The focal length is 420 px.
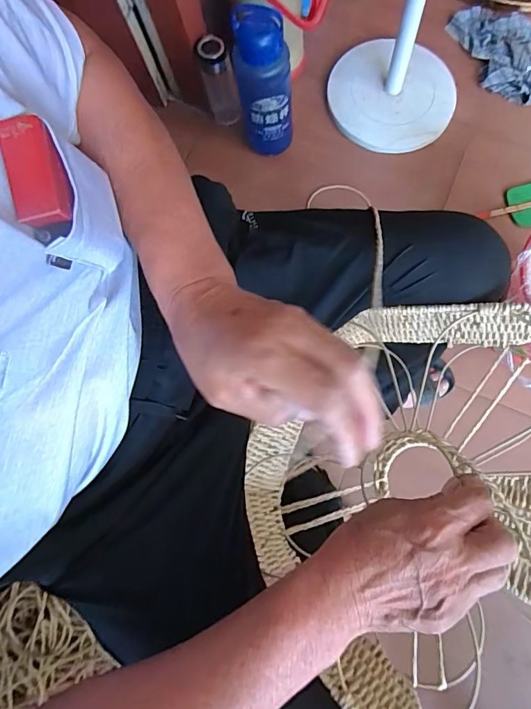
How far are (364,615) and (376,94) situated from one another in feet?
3.218

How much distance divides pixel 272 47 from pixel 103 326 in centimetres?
60.4

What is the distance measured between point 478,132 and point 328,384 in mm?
939

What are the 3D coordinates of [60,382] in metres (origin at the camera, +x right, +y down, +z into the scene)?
(-0.138, 0.015, 0.310)

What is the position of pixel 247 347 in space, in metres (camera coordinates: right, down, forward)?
(-0.009, -0.008, 0.253)

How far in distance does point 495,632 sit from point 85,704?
0.723 metres

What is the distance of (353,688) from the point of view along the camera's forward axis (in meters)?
0.375

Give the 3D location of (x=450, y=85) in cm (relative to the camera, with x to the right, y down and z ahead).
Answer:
(42.6, -62.1, 84.5)

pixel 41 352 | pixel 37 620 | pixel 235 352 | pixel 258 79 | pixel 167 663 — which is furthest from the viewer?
pixel 37 620

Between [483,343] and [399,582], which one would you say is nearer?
[399,582]

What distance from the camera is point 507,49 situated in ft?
2.816

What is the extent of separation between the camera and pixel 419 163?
877 mm

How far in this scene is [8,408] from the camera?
0.286m

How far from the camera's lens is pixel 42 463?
0.314 m

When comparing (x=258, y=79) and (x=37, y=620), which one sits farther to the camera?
(x=37, y=620)

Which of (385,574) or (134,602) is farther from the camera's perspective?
(134,602)

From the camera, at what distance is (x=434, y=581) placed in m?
0.300

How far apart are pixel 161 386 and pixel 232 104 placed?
83.4 cm

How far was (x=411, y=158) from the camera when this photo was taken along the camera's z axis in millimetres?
880

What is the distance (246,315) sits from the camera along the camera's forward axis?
0.890ft

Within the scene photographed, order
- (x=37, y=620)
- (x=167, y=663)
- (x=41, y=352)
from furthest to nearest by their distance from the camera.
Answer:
(x=37, y=620)
(x=167, y=663)
(x=41, y=352)

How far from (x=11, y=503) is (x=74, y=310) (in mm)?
134

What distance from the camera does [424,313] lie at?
1.330ft
